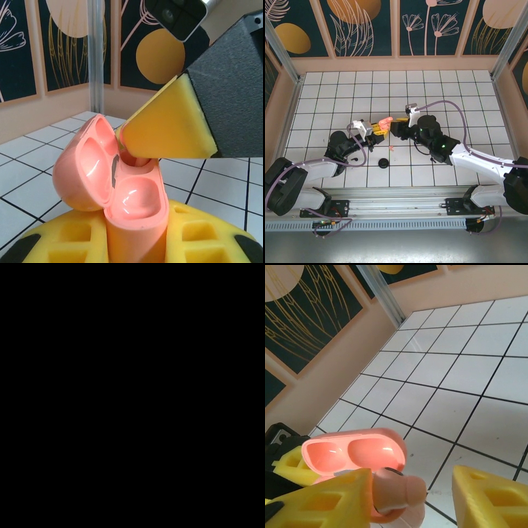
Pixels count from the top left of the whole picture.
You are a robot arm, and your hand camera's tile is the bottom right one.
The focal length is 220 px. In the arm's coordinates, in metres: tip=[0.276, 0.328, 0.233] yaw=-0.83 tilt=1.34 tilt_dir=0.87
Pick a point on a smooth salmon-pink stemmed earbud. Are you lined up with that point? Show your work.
Smooth salmon-pink stemmed earbud: at (396, 490)
Where the gripper would land if lowered straight down: (411, 478)
Gap right in the image ≈ -0.002 m
Gap up in the image ≈ -0.009 m
Image right, in the arm's axes = (cos(yaw), sin(yaw)) = (cos(-0.83), sin(-0.83)) = (0.675, -0.738)
Image up, in the arm's axes = (-sin(yaw), cos(yaw)) = (0.738, 0.675)
Move = gap right * image right + gap up * image up = -0.002 * (0.675, -0.738) + (-0.009) * (0.738, 0.675) = (-0.008, -0.005) m
Goal = tip + move = (0.276, 0.328) + (-0.008, -0.005) = (0.268, 0.323) m
Distance to move = sqrt((-0.008)^2 + (-0.005)^2) = 0.009 m
Lined up (within 0.02 m)? 0.009 < 0.02, so yes
